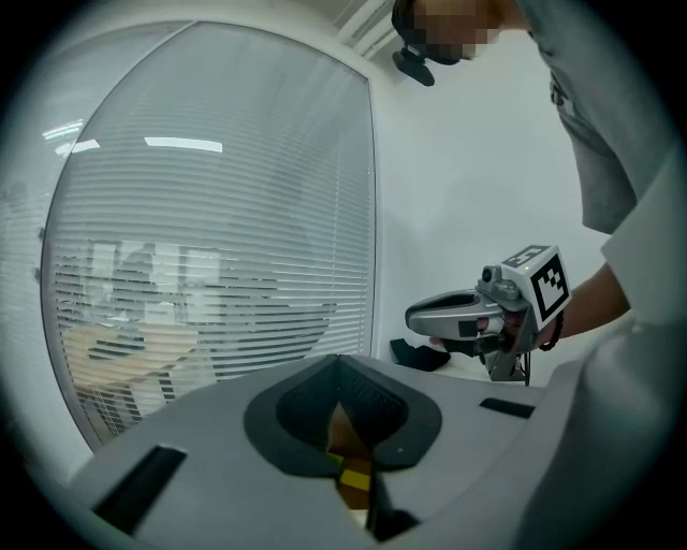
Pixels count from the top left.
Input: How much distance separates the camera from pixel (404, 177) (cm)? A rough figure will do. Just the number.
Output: 67
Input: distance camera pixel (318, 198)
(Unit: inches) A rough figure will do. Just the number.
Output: 20
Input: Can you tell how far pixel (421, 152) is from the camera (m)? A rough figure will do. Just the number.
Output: 0.61
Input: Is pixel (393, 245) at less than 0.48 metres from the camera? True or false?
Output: false
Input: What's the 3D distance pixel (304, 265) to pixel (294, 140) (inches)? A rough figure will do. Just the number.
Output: 17
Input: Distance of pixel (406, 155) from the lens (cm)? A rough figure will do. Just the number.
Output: 65
